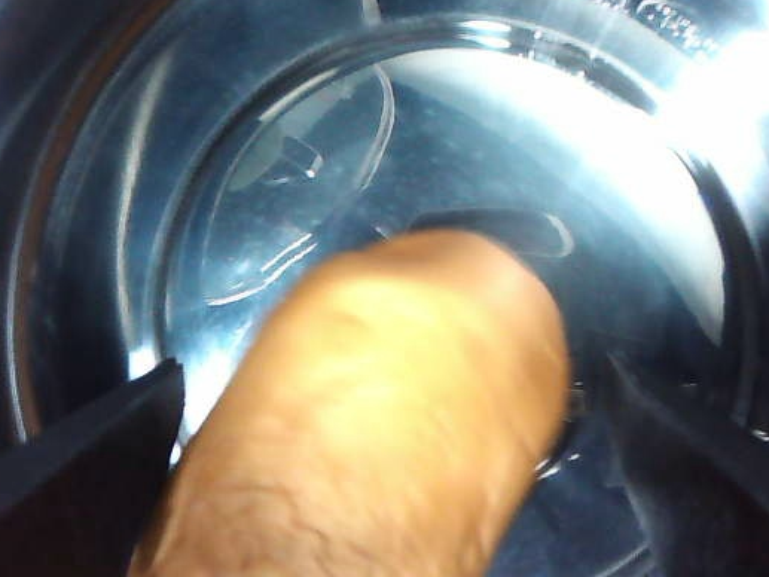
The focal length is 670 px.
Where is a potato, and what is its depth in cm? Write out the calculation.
Position in the image: (378, 432)
Opposite edges: (239, 369), (510, 515)
Apparent span = √((510 − 239)² + (515 − 369)²) = 308 px
Physical span ≈ 4.3 cm
Depth = focal length × physical span / apparent span = 670 × 4.3 / 308 = 9.4 cm
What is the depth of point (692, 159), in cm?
14.1
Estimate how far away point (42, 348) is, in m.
0.151
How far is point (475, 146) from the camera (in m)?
0.159
